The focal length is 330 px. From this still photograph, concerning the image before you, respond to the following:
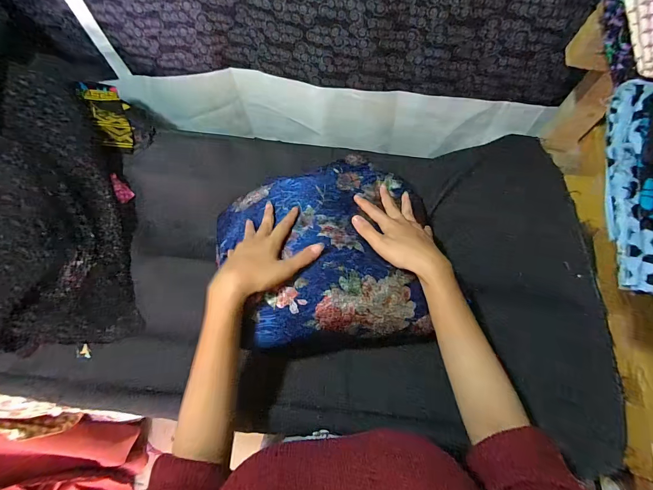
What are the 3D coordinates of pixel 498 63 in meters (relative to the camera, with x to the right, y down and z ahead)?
(0.310, -0.327, 0.588)

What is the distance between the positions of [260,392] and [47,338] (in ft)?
0.989

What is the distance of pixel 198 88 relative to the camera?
76.5cm

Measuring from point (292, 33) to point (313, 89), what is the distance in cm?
15.2

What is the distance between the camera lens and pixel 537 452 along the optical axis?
0.301 metres

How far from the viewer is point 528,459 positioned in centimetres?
30.1

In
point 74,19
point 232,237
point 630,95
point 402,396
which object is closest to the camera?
point 630,95

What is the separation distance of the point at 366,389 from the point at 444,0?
1.957 ft

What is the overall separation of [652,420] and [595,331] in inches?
4.63

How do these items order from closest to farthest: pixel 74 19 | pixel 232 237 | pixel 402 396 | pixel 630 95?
pixel 630 95 → pixel 402 396 → pixel 232 237 → pixel 74 19

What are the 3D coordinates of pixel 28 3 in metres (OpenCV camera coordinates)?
(-0.511, -0.414, 0.560)

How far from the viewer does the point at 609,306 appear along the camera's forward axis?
491 mm

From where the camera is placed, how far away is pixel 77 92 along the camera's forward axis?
22.03 inches

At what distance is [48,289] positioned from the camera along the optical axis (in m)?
0.453

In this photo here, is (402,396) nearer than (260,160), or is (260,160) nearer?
(402,396)

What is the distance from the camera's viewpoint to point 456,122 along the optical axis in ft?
2.410

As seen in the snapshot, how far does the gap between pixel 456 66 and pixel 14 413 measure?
3.199 ft

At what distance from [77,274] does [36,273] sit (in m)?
0.045

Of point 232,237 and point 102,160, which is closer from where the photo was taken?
point 232,237

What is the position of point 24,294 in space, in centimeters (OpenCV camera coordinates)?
(-40.5, 6.6, 43.7)

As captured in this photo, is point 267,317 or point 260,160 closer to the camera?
point 267,317

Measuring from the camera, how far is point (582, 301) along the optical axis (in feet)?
1.587

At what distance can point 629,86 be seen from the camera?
309mm
